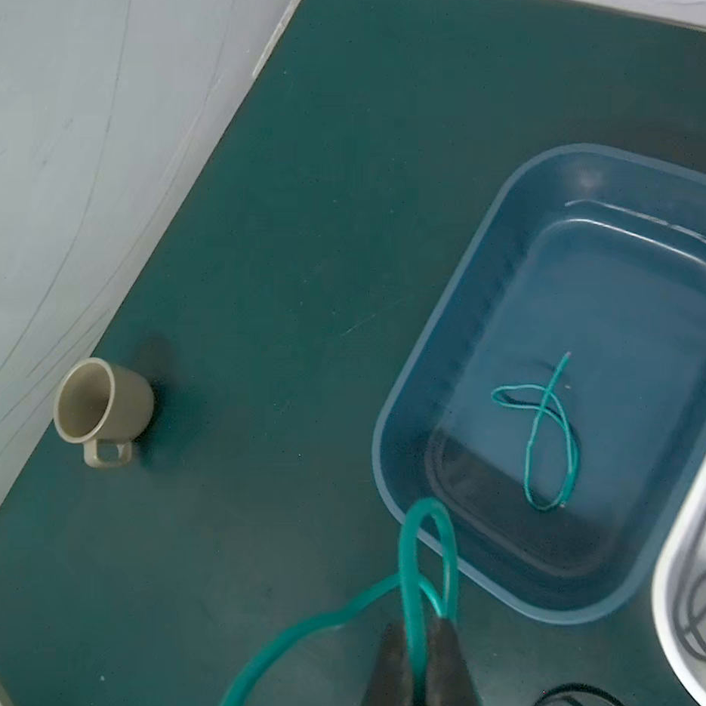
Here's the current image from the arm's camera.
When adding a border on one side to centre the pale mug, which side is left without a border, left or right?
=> right
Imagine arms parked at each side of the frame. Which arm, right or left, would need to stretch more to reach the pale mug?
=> right
